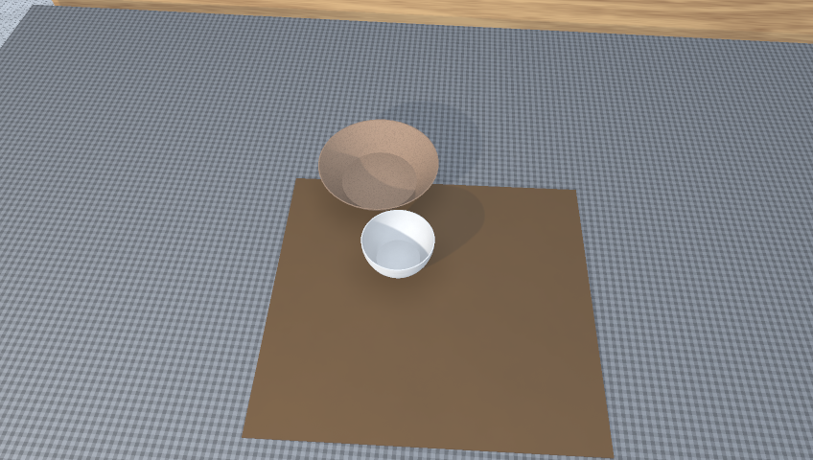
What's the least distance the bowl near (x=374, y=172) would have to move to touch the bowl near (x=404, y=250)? 0.005 m
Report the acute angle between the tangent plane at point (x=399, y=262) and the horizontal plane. 0 deg
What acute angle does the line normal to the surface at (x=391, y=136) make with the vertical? 54 deg
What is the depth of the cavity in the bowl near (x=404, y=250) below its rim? 0.038 m
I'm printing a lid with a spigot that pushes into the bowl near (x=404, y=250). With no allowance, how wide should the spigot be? 0.079 m
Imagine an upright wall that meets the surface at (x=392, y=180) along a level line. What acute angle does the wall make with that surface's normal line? 0 deg
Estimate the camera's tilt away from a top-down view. 35 deg
